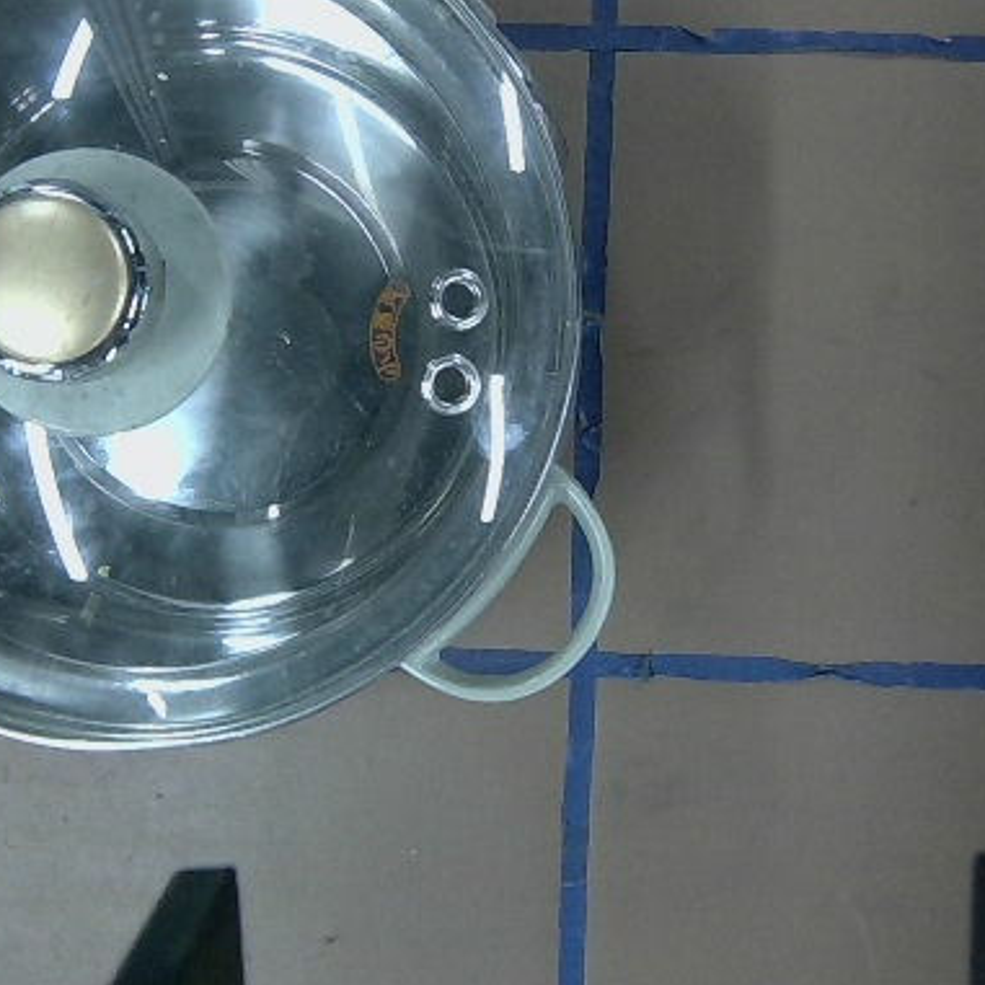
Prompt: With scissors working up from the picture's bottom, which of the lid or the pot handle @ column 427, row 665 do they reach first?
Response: the pot handle

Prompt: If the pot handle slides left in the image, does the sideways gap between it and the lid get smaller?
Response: yes

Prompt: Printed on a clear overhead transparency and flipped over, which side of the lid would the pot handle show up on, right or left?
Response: left

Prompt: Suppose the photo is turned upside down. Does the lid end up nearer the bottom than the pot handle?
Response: yes

